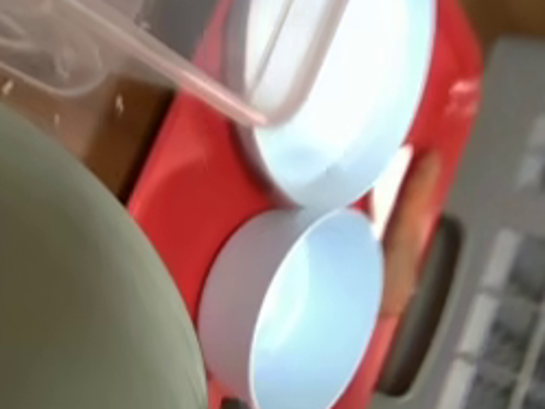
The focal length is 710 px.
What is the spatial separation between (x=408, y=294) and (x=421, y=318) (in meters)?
0.058

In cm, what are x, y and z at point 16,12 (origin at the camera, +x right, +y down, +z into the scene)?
(-8.7, -6.5, 23.1)

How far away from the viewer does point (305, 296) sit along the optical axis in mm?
426

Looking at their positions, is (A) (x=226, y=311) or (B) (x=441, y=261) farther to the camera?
(B) (x=441, y=261)

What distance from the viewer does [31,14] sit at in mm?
236

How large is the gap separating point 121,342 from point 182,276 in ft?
0.913

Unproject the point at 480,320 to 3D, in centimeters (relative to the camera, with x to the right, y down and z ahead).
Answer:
(15.2, 8.5, 54.5)

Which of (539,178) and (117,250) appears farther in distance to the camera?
(539,178)

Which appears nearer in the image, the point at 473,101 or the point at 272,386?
the point at 272,386

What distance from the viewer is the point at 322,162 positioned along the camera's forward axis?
0.415 meters

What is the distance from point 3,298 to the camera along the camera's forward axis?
0.207ft

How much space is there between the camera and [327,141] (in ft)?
1.365

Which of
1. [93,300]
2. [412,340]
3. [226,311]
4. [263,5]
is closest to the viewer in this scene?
[93,300]

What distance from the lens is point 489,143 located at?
57.5 centimetres

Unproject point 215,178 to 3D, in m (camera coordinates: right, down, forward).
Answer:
(-0.029, -0.013, 0.352)

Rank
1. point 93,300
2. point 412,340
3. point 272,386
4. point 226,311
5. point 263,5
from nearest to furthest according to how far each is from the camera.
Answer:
point 93,300 < point 263,5 < point 226,311 < point 272,386 < point 412,340

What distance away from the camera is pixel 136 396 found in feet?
0.230

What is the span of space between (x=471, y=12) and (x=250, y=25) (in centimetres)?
37.4

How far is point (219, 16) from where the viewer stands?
0.226 metres

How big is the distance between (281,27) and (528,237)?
389 mm

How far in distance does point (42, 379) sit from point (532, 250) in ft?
1.728

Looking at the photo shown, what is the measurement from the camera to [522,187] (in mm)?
557

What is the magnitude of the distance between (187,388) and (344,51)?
35.2 cm
